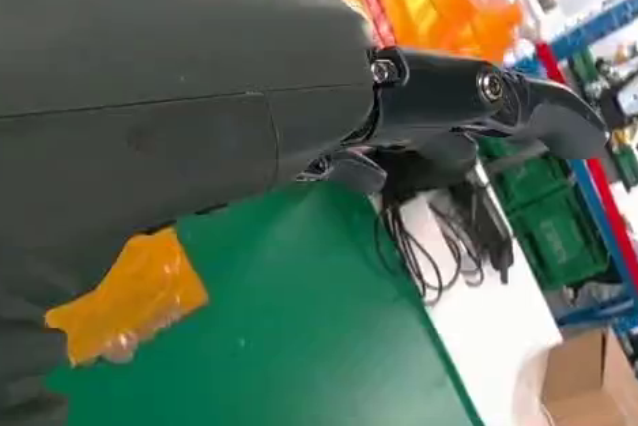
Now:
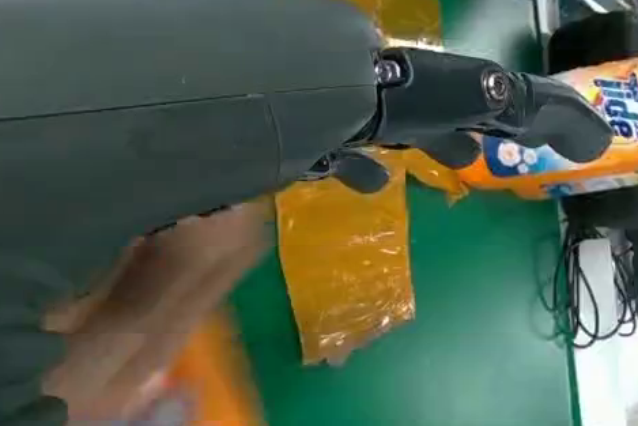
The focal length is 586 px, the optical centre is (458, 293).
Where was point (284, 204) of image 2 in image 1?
out of view
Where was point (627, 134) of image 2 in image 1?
hidden
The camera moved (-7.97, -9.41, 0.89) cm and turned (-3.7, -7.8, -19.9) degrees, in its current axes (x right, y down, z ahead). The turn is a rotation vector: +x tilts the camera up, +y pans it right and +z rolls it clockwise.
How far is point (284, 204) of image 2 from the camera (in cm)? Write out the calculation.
In image 1: out of view, so can't triangulate
Estimated depth ~ 33.7 cm
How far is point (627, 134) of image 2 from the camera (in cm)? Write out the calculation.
In image 1: hidden, so can't triangulate
Estimated depth ~ 43.3 cm
